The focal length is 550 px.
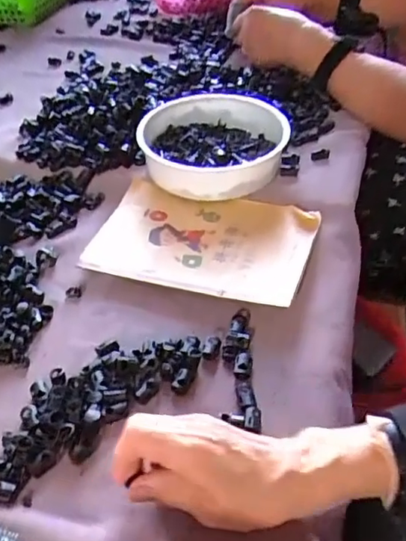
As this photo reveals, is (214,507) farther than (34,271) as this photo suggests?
No

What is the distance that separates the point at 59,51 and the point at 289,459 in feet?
2.56

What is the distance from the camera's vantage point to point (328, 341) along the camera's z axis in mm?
479

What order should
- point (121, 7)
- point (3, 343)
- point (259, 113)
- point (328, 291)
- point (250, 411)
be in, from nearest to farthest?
point (250, 411) → point (3, 343) → point (328, 291) → point (259, 113) → point (121, 7)

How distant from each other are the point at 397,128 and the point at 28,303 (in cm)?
50.0

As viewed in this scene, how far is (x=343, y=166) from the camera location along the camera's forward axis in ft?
2.08

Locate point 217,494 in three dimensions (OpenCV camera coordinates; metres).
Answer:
(0.008, 0.131, 0.318)

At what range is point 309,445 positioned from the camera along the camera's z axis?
34.3 cm

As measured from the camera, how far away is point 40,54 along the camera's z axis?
2.920 feet

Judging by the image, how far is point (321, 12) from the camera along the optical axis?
0.97 meters

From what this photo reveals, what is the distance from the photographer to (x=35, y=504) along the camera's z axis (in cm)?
36.5

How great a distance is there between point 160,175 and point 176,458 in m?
0.34

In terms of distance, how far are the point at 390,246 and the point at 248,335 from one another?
0.42 meters

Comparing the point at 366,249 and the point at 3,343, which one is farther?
the point at 366,249

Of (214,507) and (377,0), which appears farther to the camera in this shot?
(377,0)

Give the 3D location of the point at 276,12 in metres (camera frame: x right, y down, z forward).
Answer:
(0.101, -0.358, 0.782)

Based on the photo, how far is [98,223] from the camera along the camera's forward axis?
59.6 centimetres

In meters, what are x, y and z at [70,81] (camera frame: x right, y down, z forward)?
(-0.190, -0.271, 0.789)

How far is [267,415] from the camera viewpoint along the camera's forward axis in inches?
17.02

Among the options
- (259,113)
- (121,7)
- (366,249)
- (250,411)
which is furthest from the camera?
(121,7)

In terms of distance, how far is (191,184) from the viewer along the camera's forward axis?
57.2 centimetres

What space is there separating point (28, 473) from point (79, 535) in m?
0.06

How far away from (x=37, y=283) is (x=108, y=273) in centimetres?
6.9
